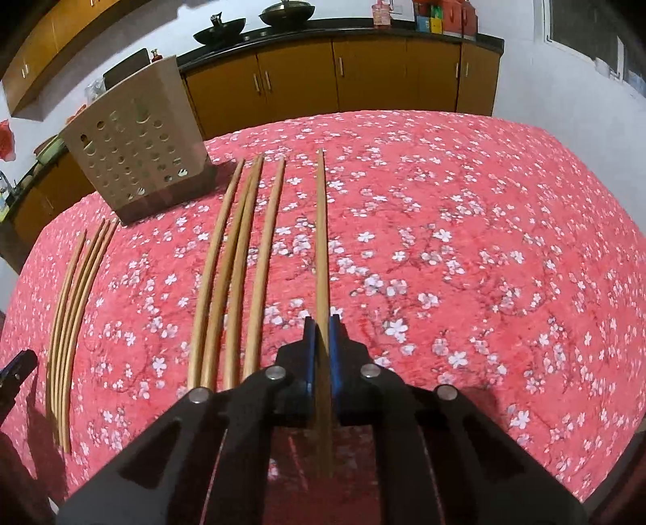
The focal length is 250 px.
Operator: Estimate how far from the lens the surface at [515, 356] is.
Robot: Close to 10.1 cm.
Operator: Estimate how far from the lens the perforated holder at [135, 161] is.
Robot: Close to 16.8 cm.
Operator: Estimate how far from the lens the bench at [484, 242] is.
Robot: Close to 15.1 cm.
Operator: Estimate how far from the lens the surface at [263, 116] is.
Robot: Close to 114.0 cm.
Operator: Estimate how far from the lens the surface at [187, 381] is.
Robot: Close to 11.5 cm.
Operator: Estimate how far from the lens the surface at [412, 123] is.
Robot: Close to 28.1 cm.
